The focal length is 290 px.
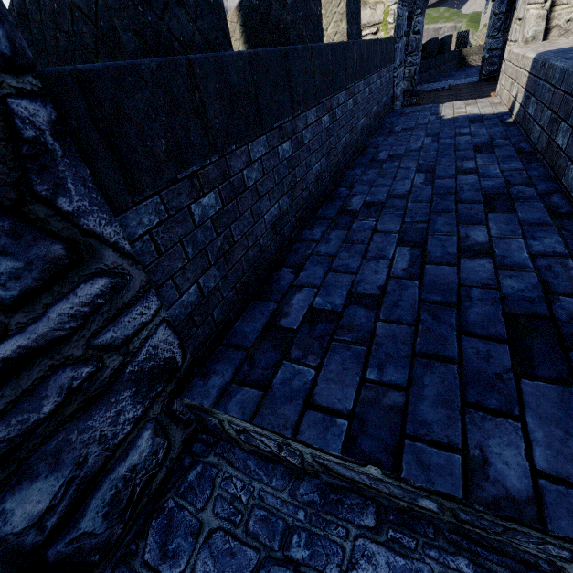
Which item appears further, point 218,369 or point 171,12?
point 171,12

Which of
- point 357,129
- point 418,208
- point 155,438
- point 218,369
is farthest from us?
point 357,129

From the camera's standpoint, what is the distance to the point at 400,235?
10.0 ft

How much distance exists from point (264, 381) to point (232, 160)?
1.57 meters

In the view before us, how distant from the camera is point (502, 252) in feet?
8.25

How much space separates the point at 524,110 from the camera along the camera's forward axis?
16.7 feet

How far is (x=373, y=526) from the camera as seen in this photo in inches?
61.3

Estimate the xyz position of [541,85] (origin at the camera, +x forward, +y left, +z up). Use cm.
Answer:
(437, -378, 298)

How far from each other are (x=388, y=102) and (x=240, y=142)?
307 inches

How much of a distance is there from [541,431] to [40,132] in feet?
8.10

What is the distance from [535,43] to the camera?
6.72m

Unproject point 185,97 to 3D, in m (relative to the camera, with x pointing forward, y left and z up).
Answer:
(1.67, 0.58, 1.08)

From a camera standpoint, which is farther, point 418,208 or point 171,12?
point 418,208

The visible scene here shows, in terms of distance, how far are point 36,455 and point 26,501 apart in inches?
6.9

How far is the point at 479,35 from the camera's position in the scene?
21.0 metres

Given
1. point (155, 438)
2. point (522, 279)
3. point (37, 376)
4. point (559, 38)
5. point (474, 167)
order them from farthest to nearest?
point (559, 38) → point (474, 167) → point (522, 279) → point (155, 438) → point (37, 376)

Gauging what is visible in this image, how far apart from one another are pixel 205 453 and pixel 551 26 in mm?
10766

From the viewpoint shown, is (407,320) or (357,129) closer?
(407,320)

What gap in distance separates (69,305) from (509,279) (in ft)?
9.18

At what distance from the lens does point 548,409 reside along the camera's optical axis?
1.46 m

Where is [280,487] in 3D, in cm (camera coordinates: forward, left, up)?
(178, 4, -123)

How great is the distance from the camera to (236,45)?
14.4 ft

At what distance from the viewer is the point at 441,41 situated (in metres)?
18.2
